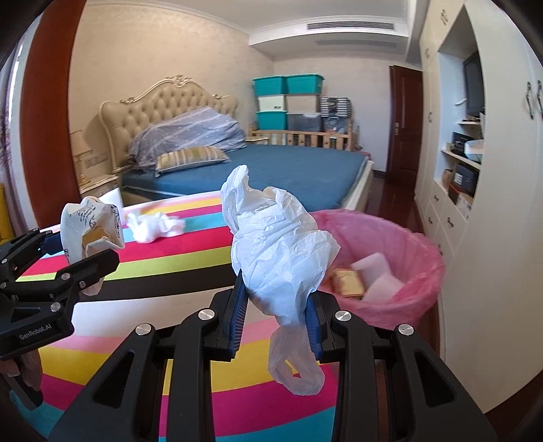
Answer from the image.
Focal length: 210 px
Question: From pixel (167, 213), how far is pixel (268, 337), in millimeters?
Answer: Close to 375 millimeters.

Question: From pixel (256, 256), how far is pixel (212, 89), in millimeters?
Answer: Close to 3164 millimeters.

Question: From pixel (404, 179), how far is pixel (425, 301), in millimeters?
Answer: Close to 3754 millimeters.

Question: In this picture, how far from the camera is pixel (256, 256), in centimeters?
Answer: That's 9.9 centimeters.

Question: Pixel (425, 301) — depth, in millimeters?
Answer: Roughly 175 millimeters from the viewpoint.

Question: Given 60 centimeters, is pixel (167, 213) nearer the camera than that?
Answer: yes

